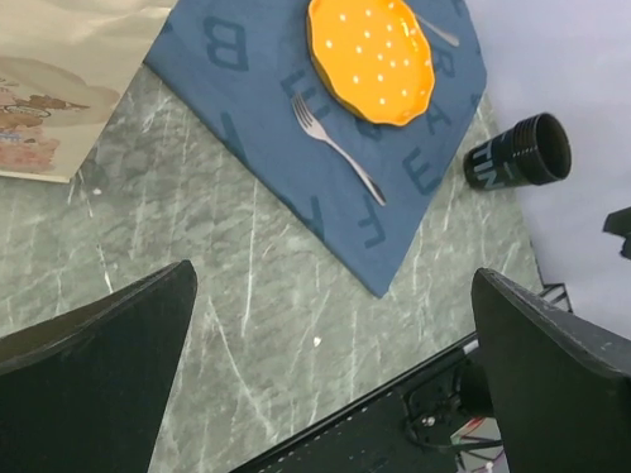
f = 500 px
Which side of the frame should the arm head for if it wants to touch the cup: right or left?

Right.

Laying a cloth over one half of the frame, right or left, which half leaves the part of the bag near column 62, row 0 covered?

Left.

